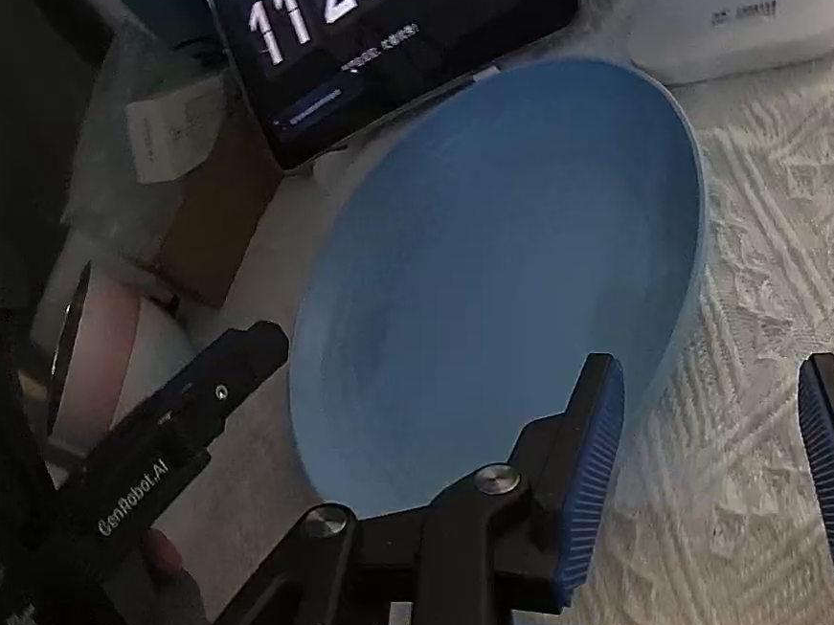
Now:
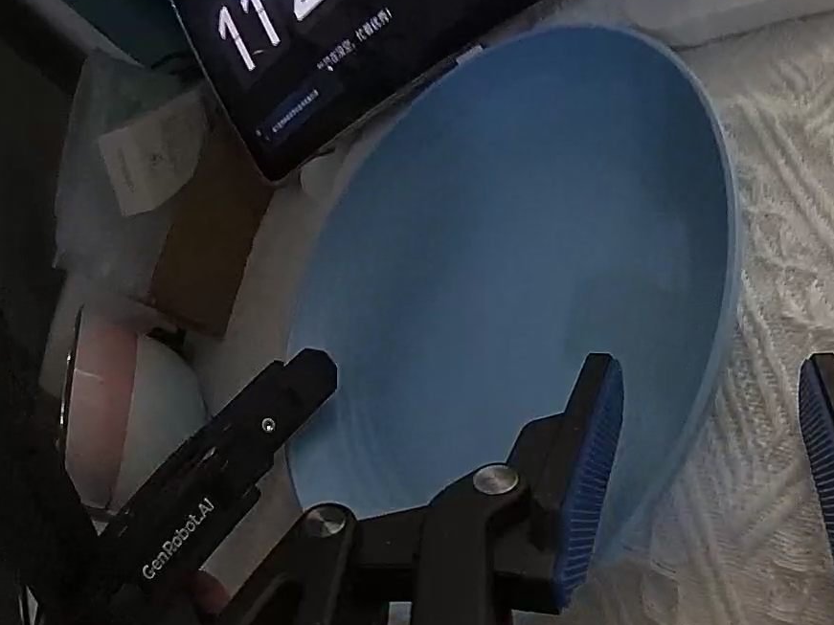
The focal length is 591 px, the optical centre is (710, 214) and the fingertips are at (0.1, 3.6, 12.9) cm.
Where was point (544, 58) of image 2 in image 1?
[551, 84]
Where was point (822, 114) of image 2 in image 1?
[783, 148]
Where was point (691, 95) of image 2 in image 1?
[678, 125]
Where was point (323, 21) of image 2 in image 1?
[348, 28]
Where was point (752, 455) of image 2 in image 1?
[704, 416]
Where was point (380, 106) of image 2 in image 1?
[397, 112]
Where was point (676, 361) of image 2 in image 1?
[647, 345]
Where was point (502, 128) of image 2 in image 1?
[510, 138]
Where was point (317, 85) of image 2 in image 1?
[340, 85]
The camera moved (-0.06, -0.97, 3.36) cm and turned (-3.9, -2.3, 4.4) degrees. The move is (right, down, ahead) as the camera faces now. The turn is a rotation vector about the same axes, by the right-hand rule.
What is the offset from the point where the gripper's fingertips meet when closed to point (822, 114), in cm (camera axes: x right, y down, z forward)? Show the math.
Match in image 1: (783, 148)
Lens distortion: small
Corrected for the turn = (783, 148) rotated by (3.9, 2.3, -4.4) degrees = (801, 100)
Disparity in x = 801 - 822 = -21 px
Pixels from centre = 801 - 710 = 91 px
Depth = (focal length * move right - pixels from centre * move ahead) / disparity = (591 * (-0.06) - 91 * 3.36) / (-21) = (-35.46 - 305.76) / (-21) = -341.22 / (-21) = 16.2 cm
Right of the camera = (x - centre x) * depth / focal length = (822 - 710) * 16.2 / 591 = 3.1 cm
Down from the camera = (y - centre y) * depth / focal length = (114 - 214) * 16.2 / 591 = -2.7 cm
Offset = (right, down, depth) - fingertips = (3.1, -2.7, 16.2) - (0.1, 3.6, 12.9) = (3.0, -6.3, 3.3) cm
Would the fingertips close on that exact spot? no
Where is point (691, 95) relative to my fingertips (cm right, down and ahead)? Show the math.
Match in image 1: (678, 125)
Lens distortion: too large to triangulate
Depth by eye ≈ 15.0 cm
Right of the camera = (x - centre x) * depth / focal length = (691 - 710) * 15.0 / 591 = -0.5 cm
Down from the camera = (y - centre y) * depth / focal length = (95 - 214) * 15.0 / 591 = -3.0 cm
Offset = (right, down, depth) - fingertips = (-0.5, -3.0, 15.0) - (0.1, 3.6, 12.9) = (-0.6, -6.6, 2.1) cm
Would the fingertips close on that exact spot? no
